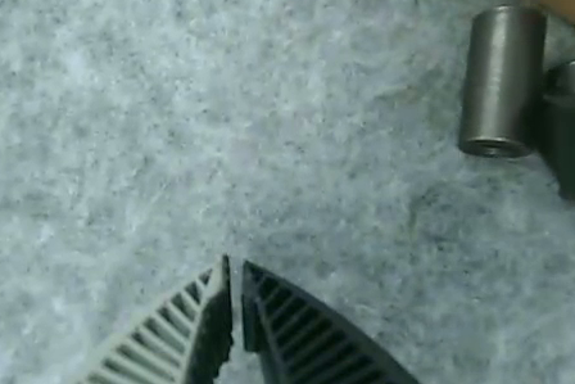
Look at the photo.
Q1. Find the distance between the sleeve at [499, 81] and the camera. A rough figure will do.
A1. About 14 centimeters.

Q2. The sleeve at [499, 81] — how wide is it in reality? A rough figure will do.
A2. About 2 centimeters.

